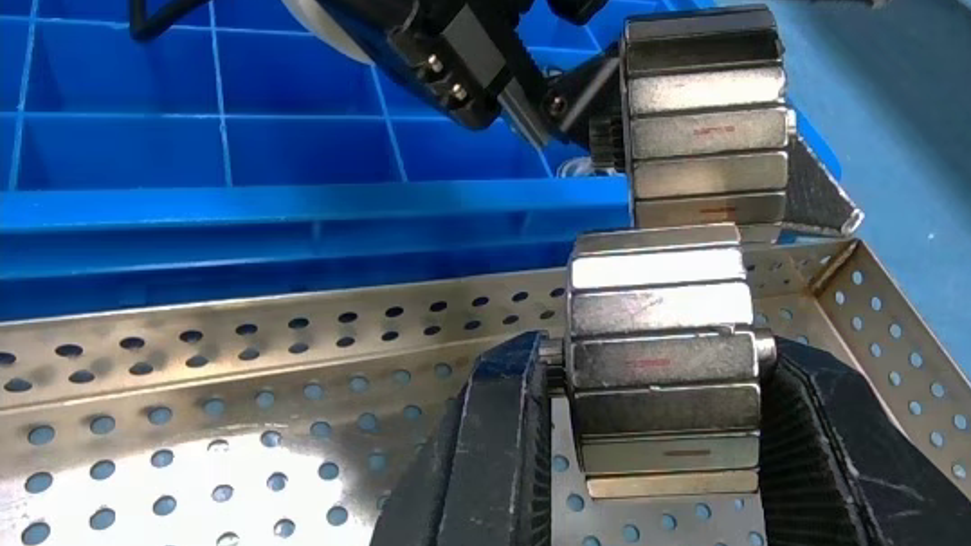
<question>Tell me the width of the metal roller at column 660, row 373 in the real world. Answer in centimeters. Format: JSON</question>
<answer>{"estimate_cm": 2.5}</answer>
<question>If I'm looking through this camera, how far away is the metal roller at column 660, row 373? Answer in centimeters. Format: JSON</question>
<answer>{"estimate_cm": 8.2}</answer>
